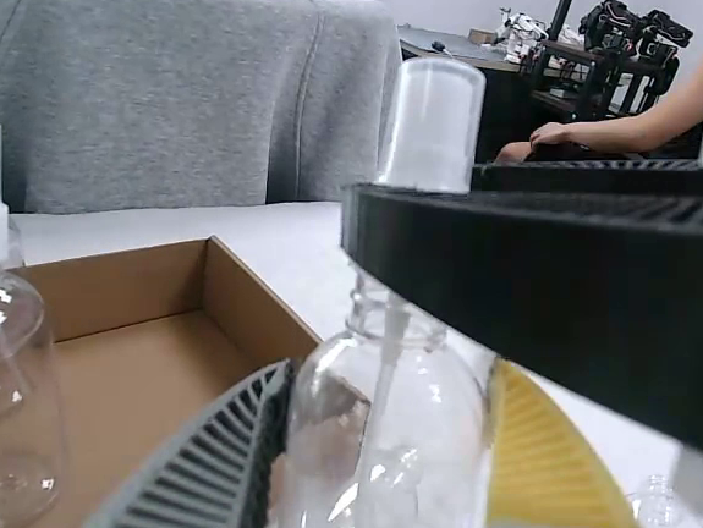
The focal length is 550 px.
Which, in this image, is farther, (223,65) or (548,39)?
(548,39)

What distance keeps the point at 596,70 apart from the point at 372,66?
1703 mm

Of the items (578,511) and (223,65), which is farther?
(223,65)

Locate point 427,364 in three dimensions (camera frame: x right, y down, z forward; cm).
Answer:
(1.5, 1.9, 10.6)

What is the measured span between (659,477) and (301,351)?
0.205m

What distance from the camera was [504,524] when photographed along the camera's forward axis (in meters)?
0.079

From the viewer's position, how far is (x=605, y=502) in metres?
0.082

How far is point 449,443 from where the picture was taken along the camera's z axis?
10.3 centimetres

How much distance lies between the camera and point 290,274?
0.409 m

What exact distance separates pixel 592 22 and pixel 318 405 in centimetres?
216.8

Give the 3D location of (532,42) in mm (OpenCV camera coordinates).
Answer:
(719, -882, 2185)

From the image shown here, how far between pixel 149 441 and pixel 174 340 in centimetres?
7.0

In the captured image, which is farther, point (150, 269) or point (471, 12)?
point (471, 12)

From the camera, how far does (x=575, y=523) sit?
0.079m

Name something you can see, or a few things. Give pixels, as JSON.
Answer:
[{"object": "clear bottle", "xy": [379, 419]}]

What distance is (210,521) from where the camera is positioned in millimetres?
80

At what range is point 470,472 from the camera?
0.105 meters

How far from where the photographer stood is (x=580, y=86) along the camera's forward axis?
2134 mm
